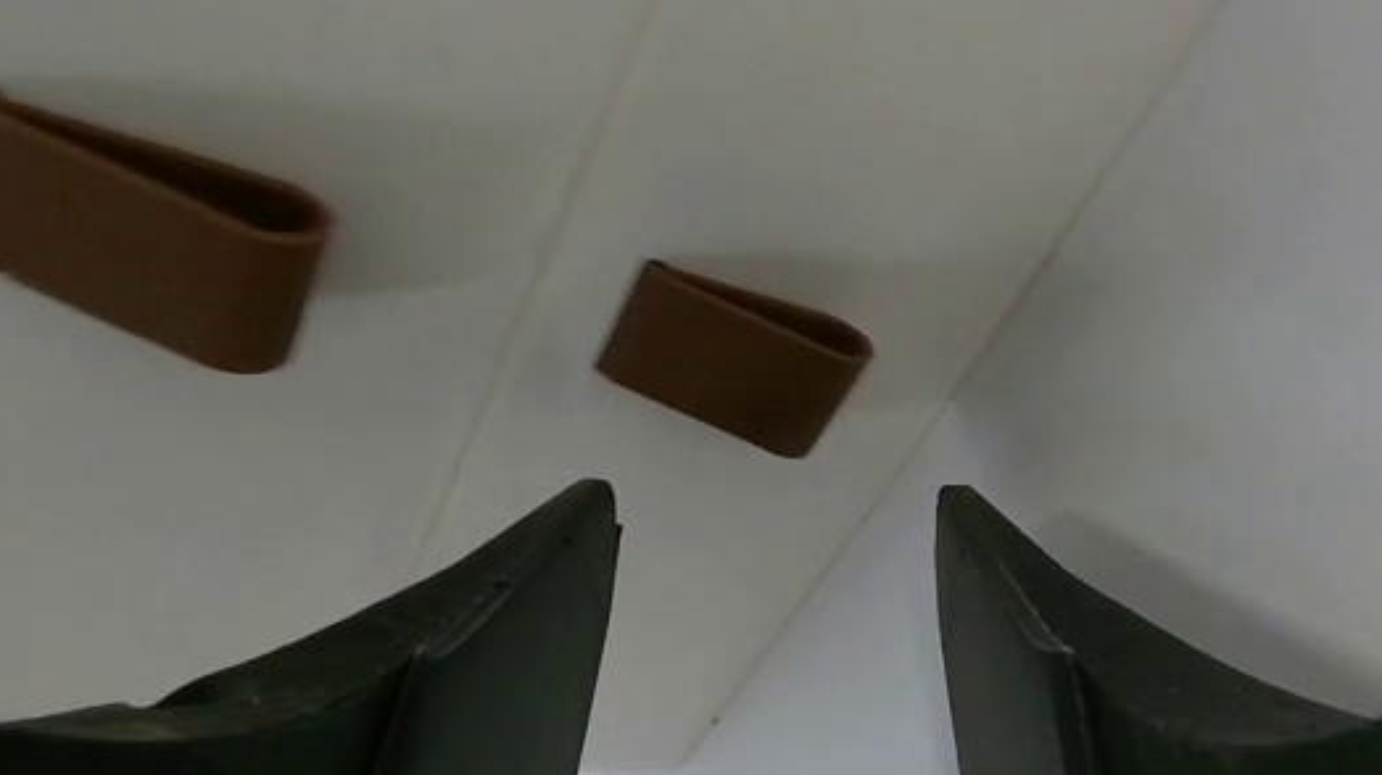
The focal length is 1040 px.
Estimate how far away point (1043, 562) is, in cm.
10.9
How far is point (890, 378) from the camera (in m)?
0.174
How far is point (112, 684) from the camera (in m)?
0.160
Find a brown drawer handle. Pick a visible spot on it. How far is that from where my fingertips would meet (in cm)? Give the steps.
Where the fingertips would meet: at (771, 505), depth: about 14.9 cm
Brown drawer handle: at (188, 249), depth: about 11.1 cm
Ahead = object depth - fingertip depth = 11.1 - 14.9 = -3.8 cm
Right of the fingertips: about -6.2 cm
Down from the fingertips: about -3.2 cm
Total distance = sqrt(ahead^2 + right^2 + down^2) = sqrt((-3.8)^2 + (-6.2)^2 + (-3.2)^2) = 7.9 cm
